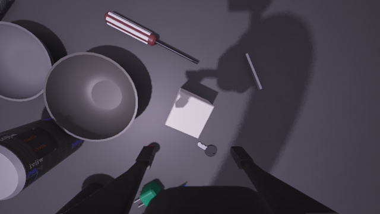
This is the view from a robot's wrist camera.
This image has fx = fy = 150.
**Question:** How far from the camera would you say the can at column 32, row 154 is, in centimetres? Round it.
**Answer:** 18 centimetres or so.

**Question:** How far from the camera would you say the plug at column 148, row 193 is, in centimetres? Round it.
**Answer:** 27 centimetres or so.

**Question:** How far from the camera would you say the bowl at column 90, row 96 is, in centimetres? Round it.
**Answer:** 26 centimetres or so.

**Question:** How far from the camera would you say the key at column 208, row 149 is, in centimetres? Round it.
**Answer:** 29 centimetres or so.

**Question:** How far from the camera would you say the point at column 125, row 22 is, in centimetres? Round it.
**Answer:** 22 centimetres or so.

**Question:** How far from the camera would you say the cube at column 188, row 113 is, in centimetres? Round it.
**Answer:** 22 centimetres or so.

